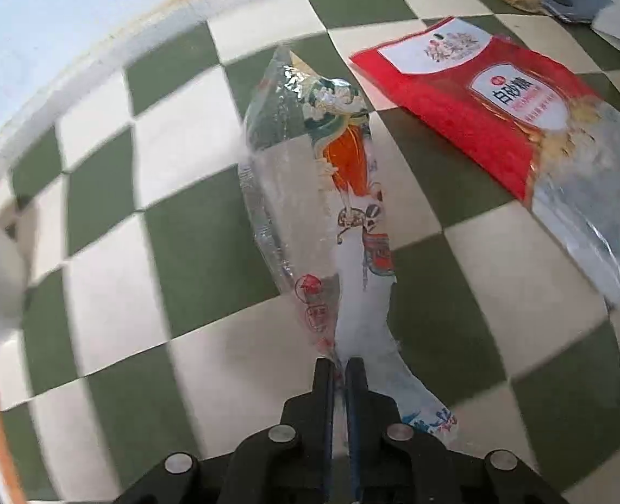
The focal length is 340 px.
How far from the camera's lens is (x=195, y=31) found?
0.793 feet

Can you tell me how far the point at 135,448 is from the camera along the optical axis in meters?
0.155

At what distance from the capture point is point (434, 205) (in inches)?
6.56

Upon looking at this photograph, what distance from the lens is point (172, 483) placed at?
5.4cm

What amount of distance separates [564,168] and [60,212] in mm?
358

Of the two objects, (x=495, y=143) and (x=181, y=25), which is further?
(x=181, y=25)

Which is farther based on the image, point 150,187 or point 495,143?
point 150,187

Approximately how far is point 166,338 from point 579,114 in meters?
0.304

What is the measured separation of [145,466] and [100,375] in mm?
63

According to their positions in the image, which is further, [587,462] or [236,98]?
[236,98]

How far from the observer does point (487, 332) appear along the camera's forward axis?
0.470 ft

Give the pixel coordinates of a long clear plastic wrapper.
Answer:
(319, 172)

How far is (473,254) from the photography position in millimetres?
156

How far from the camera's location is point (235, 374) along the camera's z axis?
159 mm

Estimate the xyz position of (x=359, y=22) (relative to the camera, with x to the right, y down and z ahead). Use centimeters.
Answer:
(3.5, -18.3, 21.7)

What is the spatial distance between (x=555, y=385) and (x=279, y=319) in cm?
15.0

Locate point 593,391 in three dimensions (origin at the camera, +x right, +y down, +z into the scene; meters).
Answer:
(0.155, 0.074, 0.121)

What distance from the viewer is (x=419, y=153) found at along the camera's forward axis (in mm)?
177
